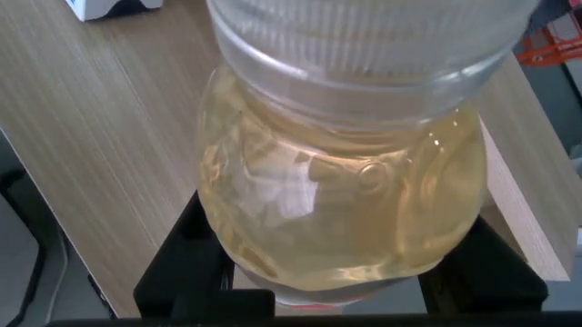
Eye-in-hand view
the spot at <45, 121> z-depth (mm) = 318
the spot at <64, 261> z-depth (mm) = 861
the spot at <526, 144> z-depth (mm) = 327
the spot at <148, 109> z-depth (mm) = 383
